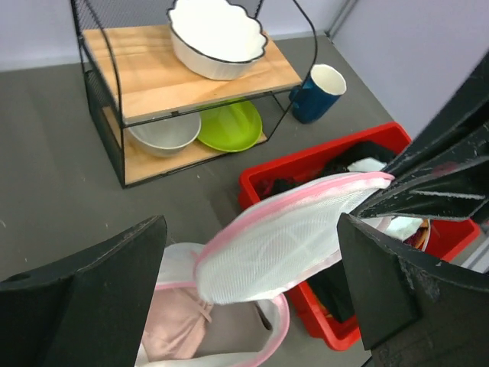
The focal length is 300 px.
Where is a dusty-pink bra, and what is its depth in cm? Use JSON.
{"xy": [172, 322], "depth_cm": 40.2}
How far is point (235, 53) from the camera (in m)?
0.400
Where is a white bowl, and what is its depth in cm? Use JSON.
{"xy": [218, 39], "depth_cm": 40.6}
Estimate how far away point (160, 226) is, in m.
0.144
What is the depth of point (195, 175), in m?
0.532
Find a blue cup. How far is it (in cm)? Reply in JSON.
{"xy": [317, 92], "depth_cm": 59.2}
